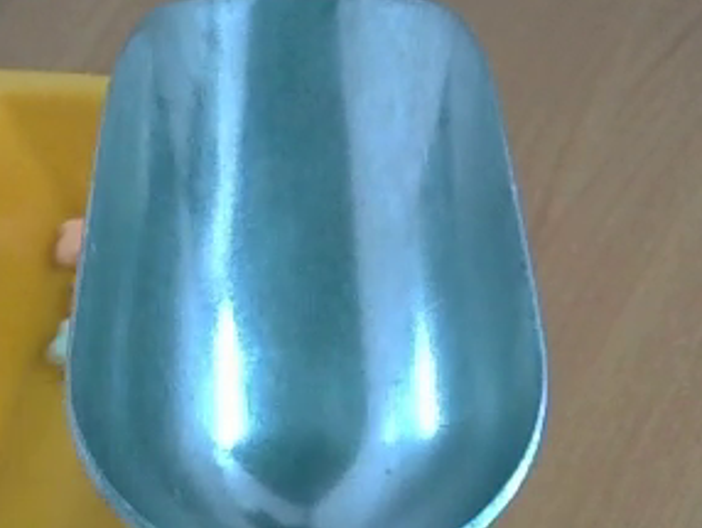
Seen from the camera, pixel column 180, row 480 lies at a depth of 123 mm.
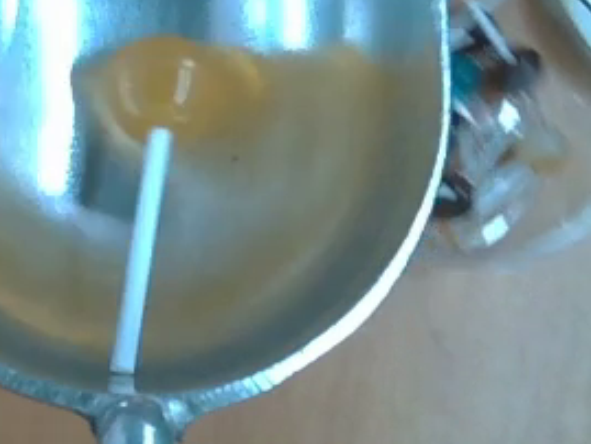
Seen from the camera, pixel column 453, row 179 lies at a depth of 263 mm.
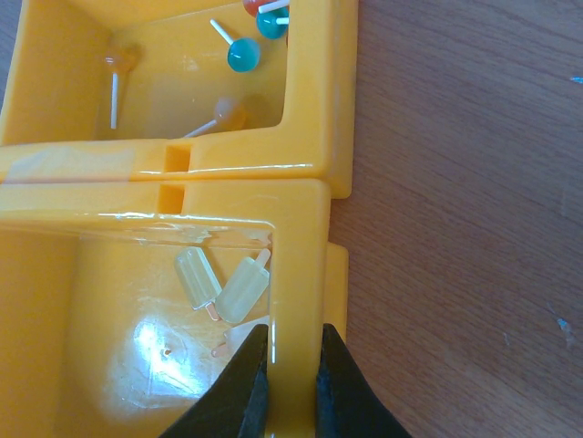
Seen from the camera, pixel column 118, row 286 lies at a depth of 179 mm.
